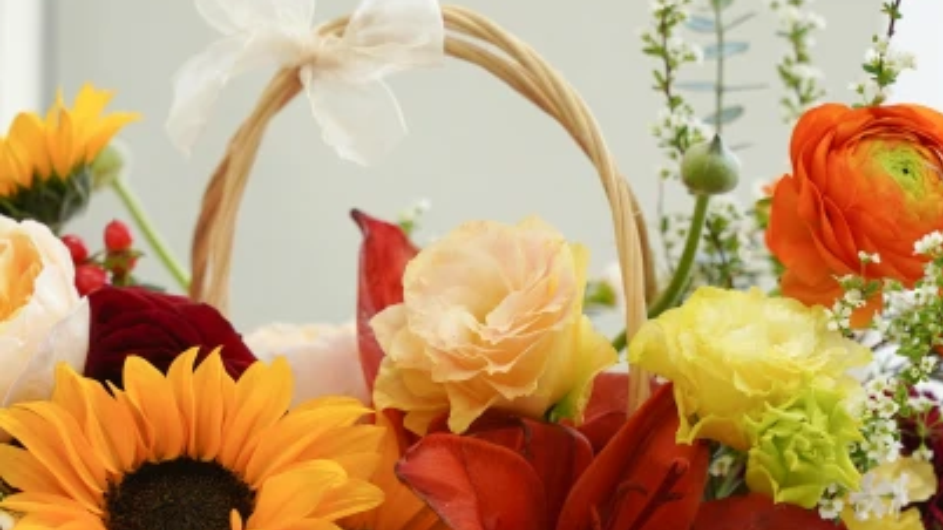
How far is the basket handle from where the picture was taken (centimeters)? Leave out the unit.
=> 91.5
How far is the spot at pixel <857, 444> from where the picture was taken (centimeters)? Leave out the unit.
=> 86.4
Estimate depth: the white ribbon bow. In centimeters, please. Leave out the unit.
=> 92.1
